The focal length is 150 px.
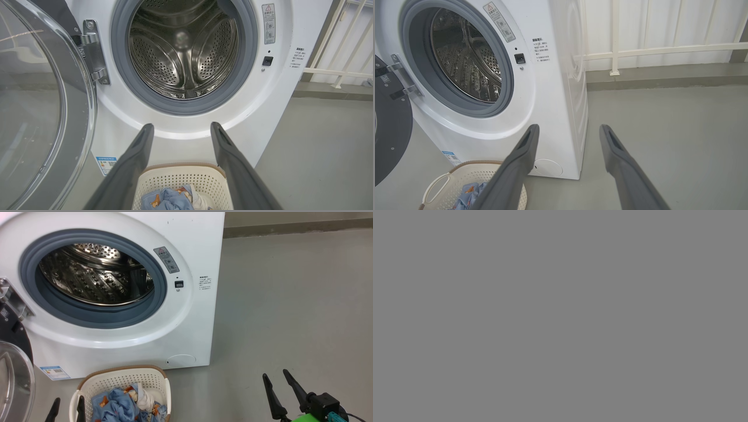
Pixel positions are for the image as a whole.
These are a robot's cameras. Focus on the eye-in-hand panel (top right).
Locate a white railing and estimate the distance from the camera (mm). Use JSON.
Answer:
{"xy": [660, 50], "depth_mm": 981}

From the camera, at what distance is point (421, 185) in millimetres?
647

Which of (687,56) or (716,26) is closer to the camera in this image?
(716,26)

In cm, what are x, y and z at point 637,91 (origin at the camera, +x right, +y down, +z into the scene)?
(53.1, -9.7, 105.2)

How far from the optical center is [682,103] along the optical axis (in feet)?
2.761

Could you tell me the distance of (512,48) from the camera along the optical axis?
0.335m

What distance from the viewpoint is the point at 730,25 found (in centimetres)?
83.7

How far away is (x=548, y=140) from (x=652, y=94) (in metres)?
0.849

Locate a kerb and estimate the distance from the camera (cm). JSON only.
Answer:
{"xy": [676, 79], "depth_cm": 98.9}

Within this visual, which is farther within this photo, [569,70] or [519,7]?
[569,70]

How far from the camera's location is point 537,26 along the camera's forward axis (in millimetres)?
281

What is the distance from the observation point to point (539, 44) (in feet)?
0.984

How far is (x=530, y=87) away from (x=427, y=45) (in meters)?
0.360

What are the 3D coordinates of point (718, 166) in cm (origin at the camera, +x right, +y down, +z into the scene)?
(54.2, 21.3, 49.4)

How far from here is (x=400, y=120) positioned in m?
0.433

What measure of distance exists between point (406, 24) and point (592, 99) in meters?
0.915

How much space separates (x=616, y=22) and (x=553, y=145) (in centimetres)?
89.6

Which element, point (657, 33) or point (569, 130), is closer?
point (569, 130)

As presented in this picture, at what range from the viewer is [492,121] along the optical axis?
482mm
